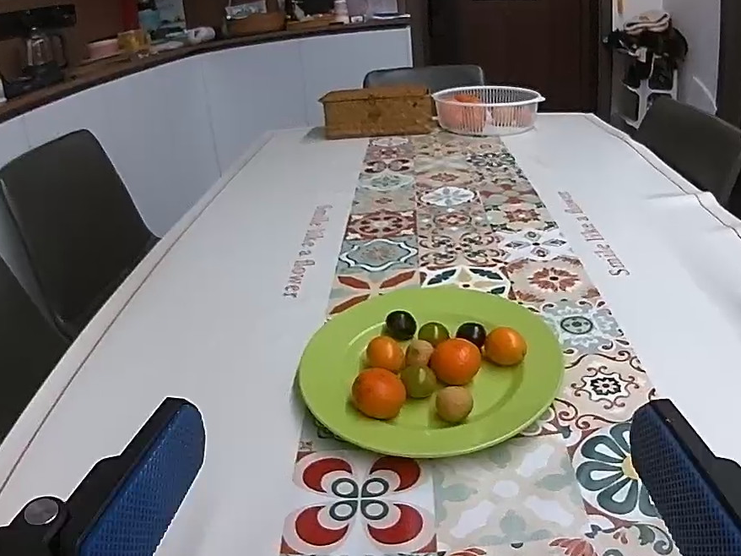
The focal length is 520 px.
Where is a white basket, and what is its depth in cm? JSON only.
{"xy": [489, 106], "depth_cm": 108.3}
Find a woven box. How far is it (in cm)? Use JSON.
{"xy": [377, 110], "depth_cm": 115.5}
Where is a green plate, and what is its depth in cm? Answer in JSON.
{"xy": [508, 417], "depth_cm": 35.9}
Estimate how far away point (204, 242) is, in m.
0.706
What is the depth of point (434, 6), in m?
2.308
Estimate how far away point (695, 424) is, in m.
0.347
